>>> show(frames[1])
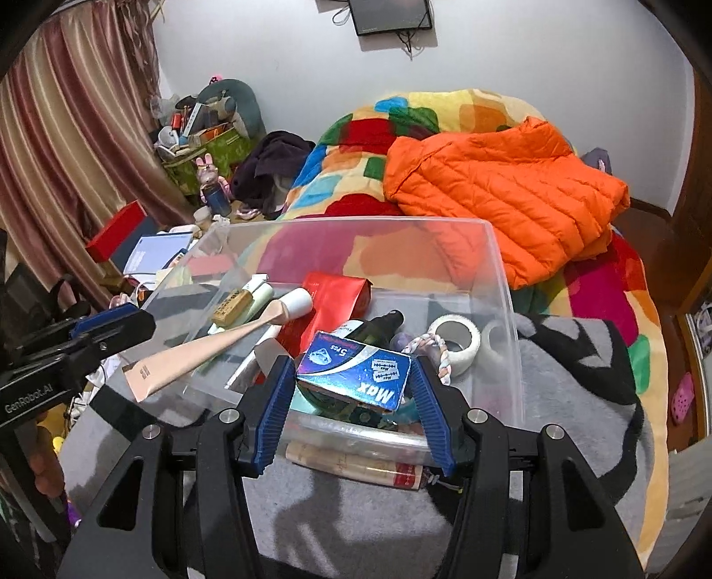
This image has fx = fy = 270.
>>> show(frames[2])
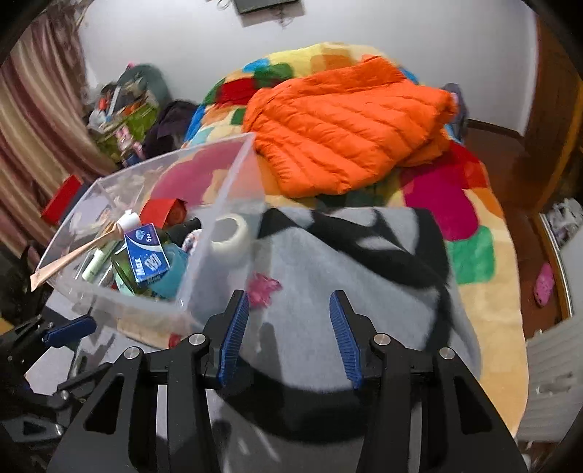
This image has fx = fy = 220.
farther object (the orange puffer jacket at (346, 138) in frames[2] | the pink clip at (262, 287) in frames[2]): the orange puffer jacket
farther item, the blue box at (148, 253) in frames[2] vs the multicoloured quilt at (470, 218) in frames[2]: the multicoloured quilt
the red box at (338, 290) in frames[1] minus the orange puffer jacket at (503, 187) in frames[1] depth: -139 millimeters
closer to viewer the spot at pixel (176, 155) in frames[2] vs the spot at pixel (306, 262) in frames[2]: the spot at pixel (306, 262) in frames[2]
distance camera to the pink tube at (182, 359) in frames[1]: 128 millimeters
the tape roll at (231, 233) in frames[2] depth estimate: 137 millimeters
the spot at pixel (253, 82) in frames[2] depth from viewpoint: 598 millimeters
